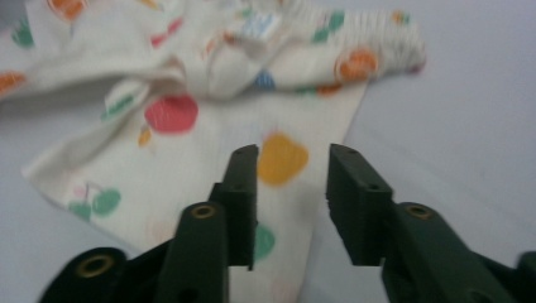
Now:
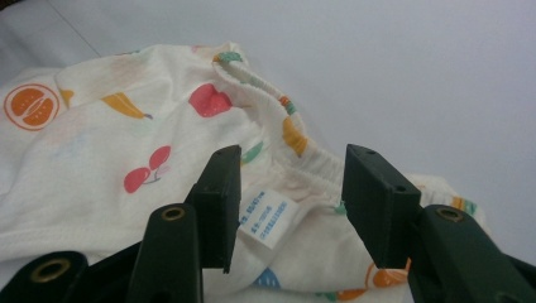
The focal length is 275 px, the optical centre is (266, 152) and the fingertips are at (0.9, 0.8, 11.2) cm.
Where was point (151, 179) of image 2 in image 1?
[170, 36]
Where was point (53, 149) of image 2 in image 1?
[96, 16]
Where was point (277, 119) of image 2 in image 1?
out of view
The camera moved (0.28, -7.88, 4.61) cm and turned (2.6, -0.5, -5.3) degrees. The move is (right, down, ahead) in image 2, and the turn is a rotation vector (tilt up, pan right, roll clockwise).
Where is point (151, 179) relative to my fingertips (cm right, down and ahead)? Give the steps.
Same point in image 1: (170, 36)
Lens distortion: small
Without the rotation = (170, 36) rotated by (-2.6, 0.5, 5.3) degrees = (185, 43)
Shift in y = 43 - 179 = -136 px
Pixels from centre = 43 - 152 = -109 px
Depth = (focal length × move down - pixels from centre × move ahead) / shift = (275 × (-7.88) - (-109) × 4.61) / (-136) = (-2167 - (-502.49)) / (-136) = -1664.51 / (-136) = 12.2 cm
Right of the camera = (x - centre x) × depth / focal length = (151 - 266) × 12.2 / 275 = -5.1 cm
Down from the camera = (y - centre y) × depth / focal length = (179 - 152) × 12.2 / 275 = 1.2 cm
From the fingertips = (right, down, depth) - fingertips = (-5.1, 1.2, 12.2) - (0.9, 0.8, 11.2) = (-6.0, 0.4, 1.0) cm
Would the fingertips close on that exact spot? no
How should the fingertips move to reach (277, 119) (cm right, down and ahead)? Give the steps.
Same point in image 1: out of view, so can't triangulate
Estimated depth ≈ 14.8 cm
Right of the camera = (x - centre x) × depth / focal length = (277 - 266) × 14.8 / 275 = 0.6 cm
Down from the camera = (y - centre y) × depth / focal length = (119 - 152) × 14.8 / 275 = -1.8 cm
From the fingertips = (right, down, depth) - fingertips = (0.6, -1.8, 14.8) - (0.9, 0.8, 11.2) = (-0.3, -2.6, 3.6) cm
Would the fingertips close on that exact spot? no
